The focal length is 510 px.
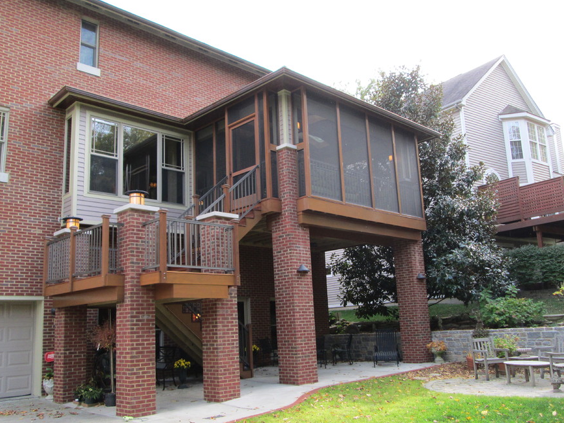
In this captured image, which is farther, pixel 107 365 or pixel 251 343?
pixel 251 343

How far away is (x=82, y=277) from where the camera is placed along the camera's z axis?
976cm

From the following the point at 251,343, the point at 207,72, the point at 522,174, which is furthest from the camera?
the point at 522,174

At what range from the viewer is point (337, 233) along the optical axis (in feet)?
43.5

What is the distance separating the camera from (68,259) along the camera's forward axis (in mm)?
10097

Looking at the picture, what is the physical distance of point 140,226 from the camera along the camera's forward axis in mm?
8919

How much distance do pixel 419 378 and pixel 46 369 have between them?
833 centimetres

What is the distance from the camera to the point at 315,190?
11764mm

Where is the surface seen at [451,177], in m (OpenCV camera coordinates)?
(5.66, -1.12, 17.11)

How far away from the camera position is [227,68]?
55.2ft

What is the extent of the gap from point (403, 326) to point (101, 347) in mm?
8104

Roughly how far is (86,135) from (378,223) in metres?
7.55

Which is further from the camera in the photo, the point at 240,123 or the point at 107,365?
the point at 240,123

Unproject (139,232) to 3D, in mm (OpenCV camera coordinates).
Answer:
(-2518, 377, 8924)

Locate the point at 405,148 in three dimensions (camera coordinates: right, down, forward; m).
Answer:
(3.60, -1.85, 14.99)

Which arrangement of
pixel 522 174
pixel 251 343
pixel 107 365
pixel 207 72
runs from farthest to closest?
pixel 522 174
pixel 207 72
pixel 251 343
pixel 107 365

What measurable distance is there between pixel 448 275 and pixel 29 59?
12.6m

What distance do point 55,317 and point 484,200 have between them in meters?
13.2

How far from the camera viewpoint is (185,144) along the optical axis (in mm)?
14330

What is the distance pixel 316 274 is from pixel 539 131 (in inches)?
600

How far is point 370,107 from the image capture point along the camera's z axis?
1322cm

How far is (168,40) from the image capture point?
15.5 meters

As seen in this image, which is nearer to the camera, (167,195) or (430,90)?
(167,195)
